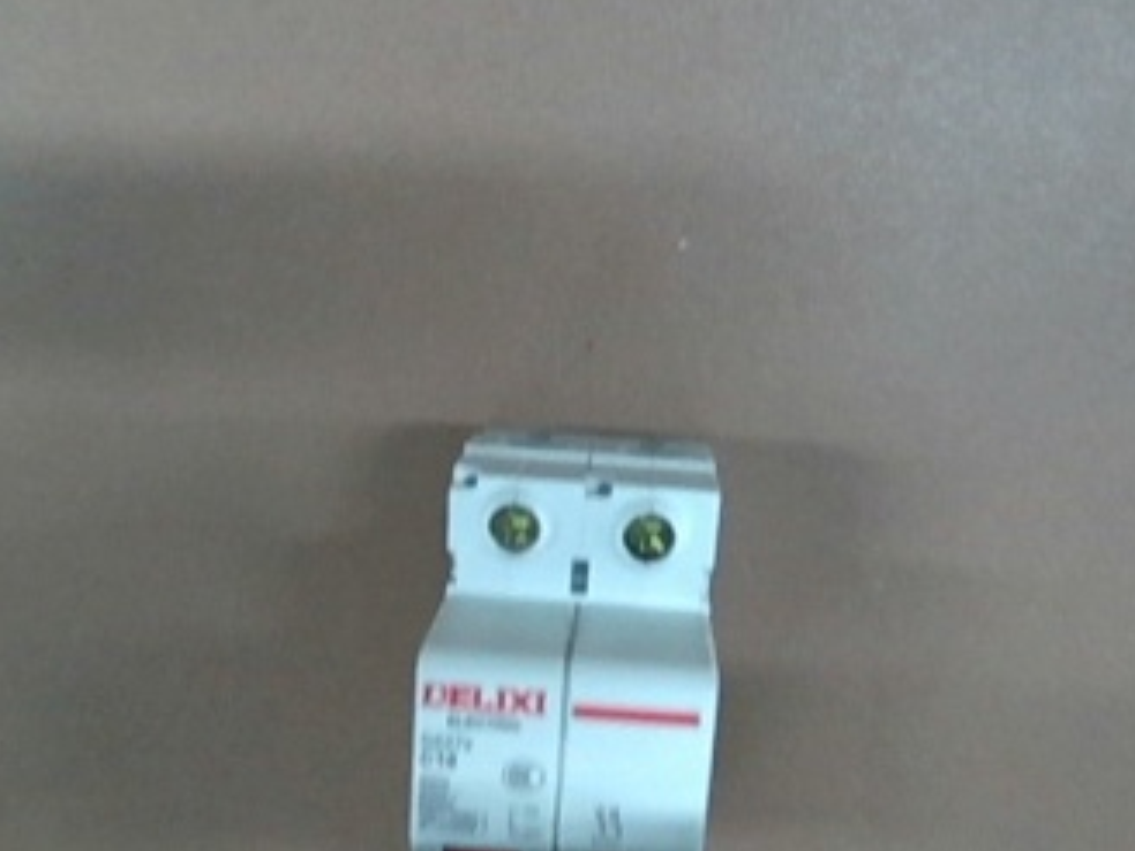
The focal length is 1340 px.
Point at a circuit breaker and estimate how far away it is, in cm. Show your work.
Location: (569, 662)
Edge pixels: (417, 716), (714, 738)
Span in the image = √((714 - 417)² + (738 - 716)²) = 298 px
Physical span ≈ 3.6 cm
Depth = focal length × physical span / span in the image = 1340 × 3.6 / 298 = 16.2 cm
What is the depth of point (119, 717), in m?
0.23
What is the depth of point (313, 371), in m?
0.22
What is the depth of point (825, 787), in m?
0.23
